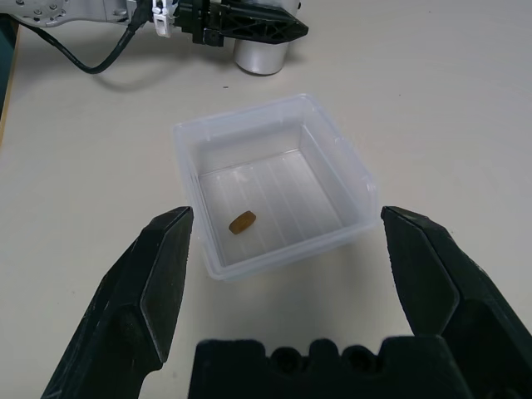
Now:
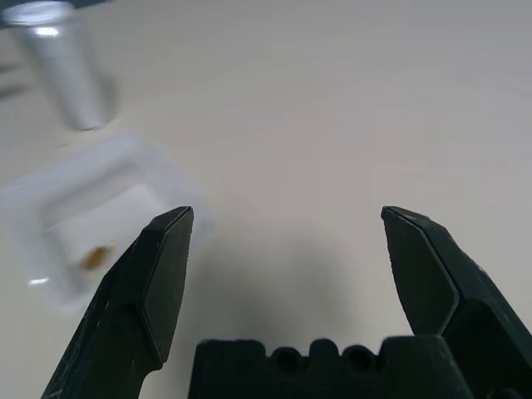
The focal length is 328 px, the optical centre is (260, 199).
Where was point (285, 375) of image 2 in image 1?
on the gripper
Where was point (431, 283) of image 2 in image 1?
on the gripper
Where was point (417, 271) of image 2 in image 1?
on the gripper
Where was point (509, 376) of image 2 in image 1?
on the gripper
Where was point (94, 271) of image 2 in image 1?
[242, 237]
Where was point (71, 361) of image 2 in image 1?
on the gripper
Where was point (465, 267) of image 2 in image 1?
on the gripper
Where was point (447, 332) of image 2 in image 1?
on the gripper
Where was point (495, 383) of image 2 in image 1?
on the gripper
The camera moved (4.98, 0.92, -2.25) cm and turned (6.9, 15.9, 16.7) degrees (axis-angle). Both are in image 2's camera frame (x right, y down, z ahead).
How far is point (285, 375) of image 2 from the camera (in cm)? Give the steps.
Same point in image 1: it moves with the camera, so can't triangulate
Depth by eye ≈ 5.6 cm
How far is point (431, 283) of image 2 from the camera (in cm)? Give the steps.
Same point in image 1: it moves with the camera, so can't triangulate
Depth by eye ≈ 8.7 cm
